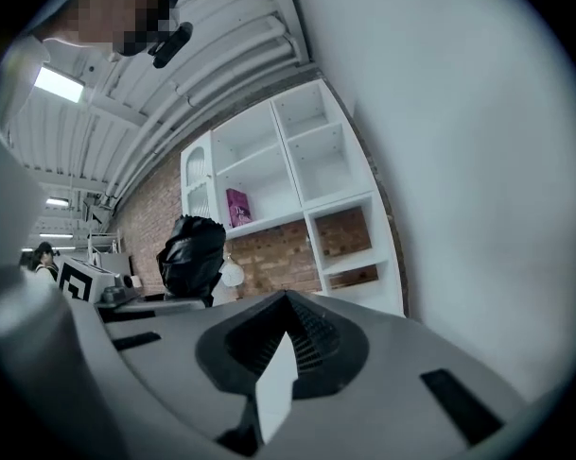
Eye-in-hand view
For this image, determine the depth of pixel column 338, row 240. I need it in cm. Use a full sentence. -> Relative to the camera, pixel column 338, row 240 sits at a depth of 84.2 centimetres.
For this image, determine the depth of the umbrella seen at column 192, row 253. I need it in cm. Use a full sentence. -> Relative to the camera, the umbrella seen at column 192, row 253 sits at a depth of 14.2 centimetres.
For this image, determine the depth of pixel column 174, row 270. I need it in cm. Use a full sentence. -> Relative to the camera, pixel column 174, row 270 sits at a depth of 12.9 centimetres.
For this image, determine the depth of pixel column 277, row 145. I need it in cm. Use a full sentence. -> Relative to the camera, pixel column 277, row 145 sits at a depth of 60.3 centimetres.
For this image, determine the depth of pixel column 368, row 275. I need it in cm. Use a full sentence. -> Relative to the camera, pixel column 368, row 275 sits at a depth of 79.3 centimetres.
